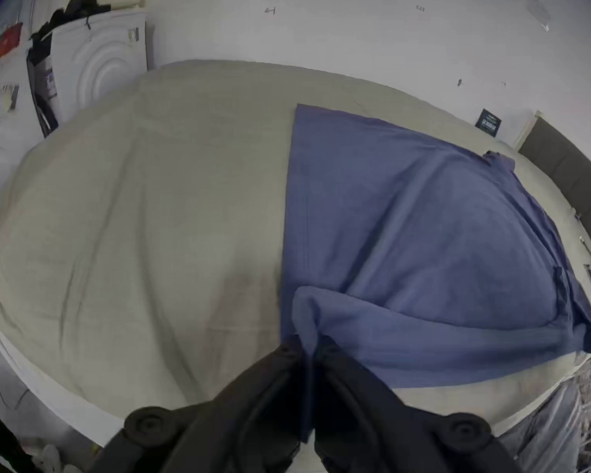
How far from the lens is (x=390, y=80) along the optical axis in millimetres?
837

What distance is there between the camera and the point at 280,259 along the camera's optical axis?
0.174 m

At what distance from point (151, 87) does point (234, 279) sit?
0.662m

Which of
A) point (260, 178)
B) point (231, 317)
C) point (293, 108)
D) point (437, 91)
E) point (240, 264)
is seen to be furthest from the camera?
point (437, 91)

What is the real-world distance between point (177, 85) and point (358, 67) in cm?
80.9

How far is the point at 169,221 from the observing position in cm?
18.2

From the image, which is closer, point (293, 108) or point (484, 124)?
point (293, 108)

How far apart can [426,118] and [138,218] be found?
74.0 cm

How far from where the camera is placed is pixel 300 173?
0.239 m

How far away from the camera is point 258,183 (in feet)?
0.732

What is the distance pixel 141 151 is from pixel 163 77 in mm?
557

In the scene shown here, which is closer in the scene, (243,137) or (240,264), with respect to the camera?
(240,264)

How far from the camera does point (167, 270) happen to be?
0.512 feet

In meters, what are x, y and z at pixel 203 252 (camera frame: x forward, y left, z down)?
(0.170, 0.074, 0.012)

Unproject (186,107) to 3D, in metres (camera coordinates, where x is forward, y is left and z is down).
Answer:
(0.341, 0.208, -0.243)

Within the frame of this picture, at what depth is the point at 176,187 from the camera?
0.208m

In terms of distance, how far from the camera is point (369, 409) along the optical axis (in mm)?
49

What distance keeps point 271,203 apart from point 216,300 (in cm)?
10.2

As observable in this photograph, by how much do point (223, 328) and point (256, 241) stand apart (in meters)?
0.074

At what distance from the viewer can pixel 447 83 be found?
765 mm

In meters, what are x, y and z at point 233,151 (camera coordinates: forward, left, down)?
(0.255, 0.078, -0.105)

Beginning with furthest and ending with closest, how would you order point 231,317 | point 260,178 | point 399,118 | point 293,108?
point 399,118 > point 293,108 > point 260,178 > point 231,317
